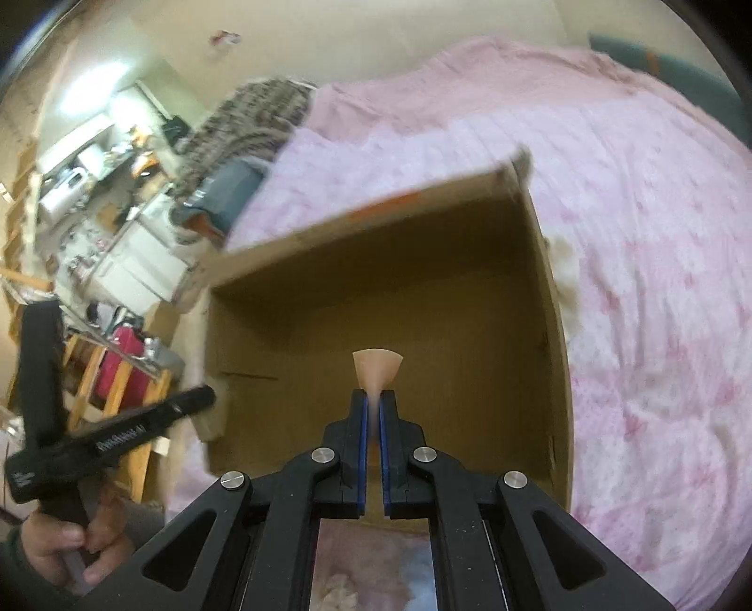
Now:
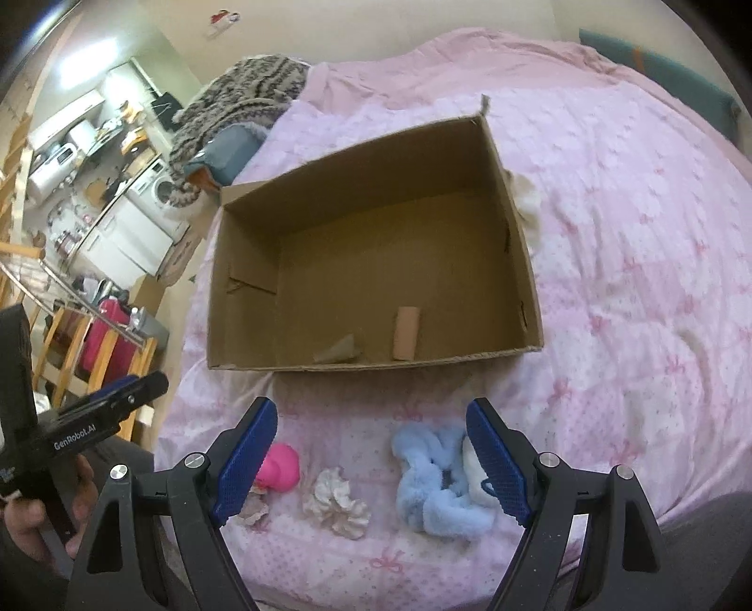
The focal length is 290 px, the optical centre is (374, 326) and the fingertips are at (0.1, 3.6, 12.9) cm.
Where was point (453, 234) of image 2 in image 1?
[481, 323]
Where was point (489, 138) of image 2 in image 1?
[530, 210]
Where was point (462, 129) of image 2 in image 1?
[498, 206]
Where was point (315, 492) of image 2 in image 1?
[323, 601]
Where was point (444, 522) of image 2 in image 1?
out of view
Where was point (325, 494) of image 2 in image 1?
[332, 603]
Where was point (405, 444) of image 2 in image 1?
[413, 576]
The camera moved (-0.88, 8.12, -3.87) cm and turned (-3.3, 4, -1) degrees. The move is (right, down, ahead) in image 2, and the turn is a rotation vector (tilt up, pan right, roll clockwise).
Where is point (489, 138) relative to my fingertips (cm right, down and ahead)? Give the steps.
In image 1: (530, 210)
Lens distortion: too large to triangulate
Depth: about 17.1 cm
Right of the camera: about 8.7 cm
Down from the camera: about -14.1 cm
Offset = (right, down, depth) - fingertips = (8.7, -14.1, 17.1) - (0.1, 3.6, 12.9) = (8.6, -17.7, 4.2) cm
Would closing now pinch that exact spot? no
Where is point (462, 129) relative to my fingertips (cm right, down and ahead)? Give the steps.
In image 1: (498, 206)
Lens distortion: too large to triangulate
Depth: about 18.9 cm
Right of the camera: about 7.2 cm
Down from the camera: about -16.0 cm
Offset = (right, down, depth) - fingertips = (7.2, -16.0, 18.9) - (0.1, 3.6, 12.9) = (7.1, -19.6, 6.0) cm
Would closing now pinch that exact spot? no
